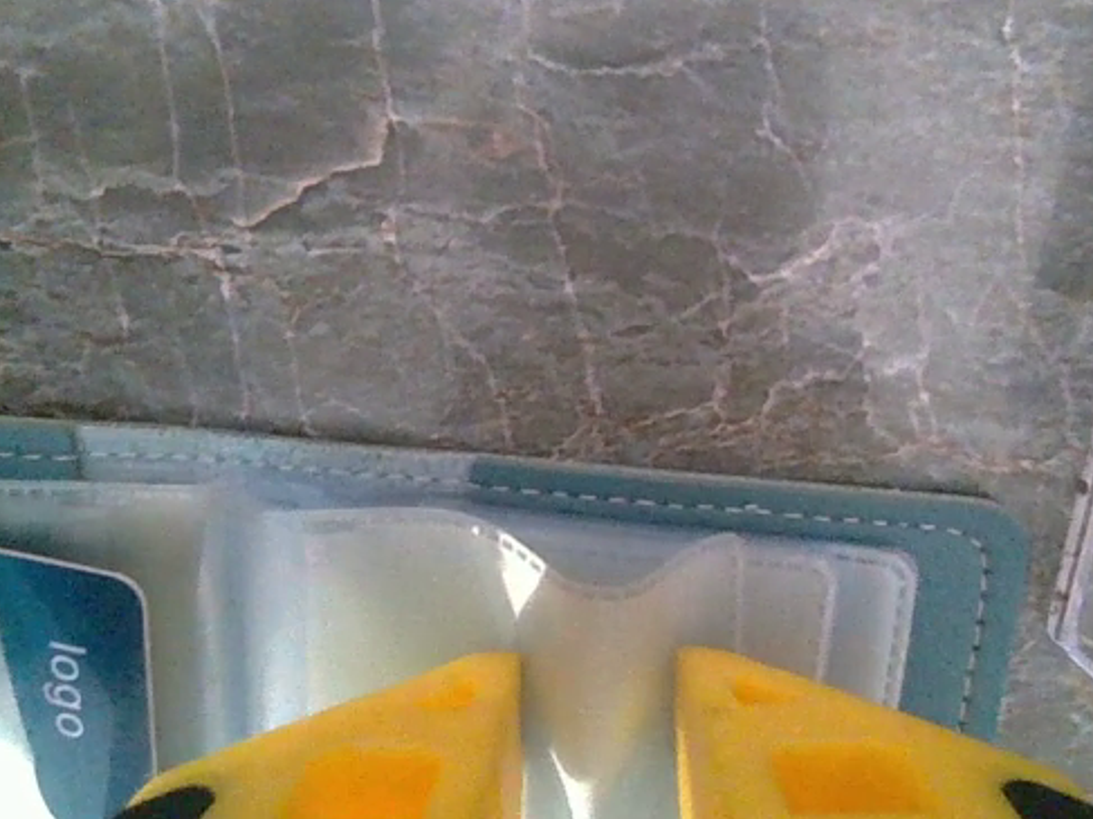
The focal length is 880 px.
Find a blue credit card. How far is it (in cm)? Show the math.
Position in the image: (70, 622)
Edges: (15, 698), (148, 664)
Apparent size = sqrt((148 - 15)^2 + (698 - 664)^2) = 137 px
Actual size: about 1.5 cm
Depth = focal length * actual size / apparent size = 880 * 1.5 / 137 = 9.6 cm
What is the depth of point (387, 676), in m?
0.10
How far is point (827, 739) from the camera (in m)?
0.07
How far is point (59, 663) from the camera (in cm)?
9.5
